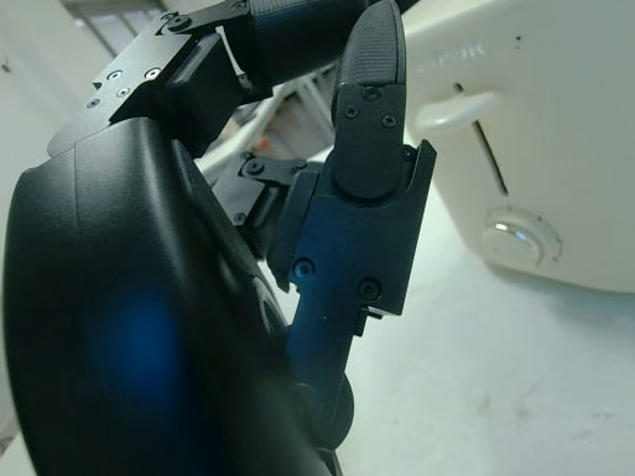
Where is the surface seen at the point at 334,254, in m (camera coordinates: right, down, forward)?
(0.004, 0.003, 0.079)

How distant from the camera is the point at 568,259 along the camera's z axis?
0.670 ft

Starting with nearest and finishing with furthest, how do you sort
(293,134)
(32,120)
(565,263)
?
1. (565,263)
2. (32,120)
3. (293,134)

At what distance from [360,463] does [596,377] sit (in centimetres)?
12.8

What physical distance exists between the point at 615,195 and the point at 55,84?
106.44 inches

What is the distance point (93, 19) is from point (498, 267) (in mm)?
3756

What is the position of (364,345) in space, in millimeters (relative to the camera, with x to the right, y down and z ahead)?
(35, 80, 283)

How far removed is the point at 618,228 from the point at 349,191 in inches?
6.39

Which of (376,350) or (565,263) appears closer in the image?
(565,263)

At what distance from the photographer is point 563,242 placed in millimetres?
199

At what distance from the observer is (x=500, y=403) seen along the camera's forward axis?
0.204m

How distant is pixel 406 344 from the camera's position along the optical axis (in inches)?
10.39

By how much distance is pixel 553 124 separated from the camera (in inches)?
6.35

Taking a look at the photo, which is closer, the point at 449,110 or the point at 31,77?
the point at 449,110

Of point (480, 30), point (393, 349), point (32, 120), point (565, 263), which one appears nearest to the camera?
point (480, 30)

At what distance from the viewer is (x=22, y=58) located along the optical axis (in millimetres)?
1905

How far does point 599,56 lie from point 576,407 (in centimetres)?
15.4

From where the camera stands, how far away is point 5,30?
72.75 inches

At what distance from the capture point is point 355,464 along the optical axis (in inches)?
8.68

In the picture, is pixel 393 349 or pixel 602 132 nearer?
pixel 602 132

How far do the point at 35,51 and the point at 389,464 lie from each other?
9.088 ft

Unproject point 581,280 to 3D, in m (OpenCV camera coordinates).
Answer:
(0.140, 0.022, 0.209)

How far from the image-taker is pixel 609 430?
171 mm
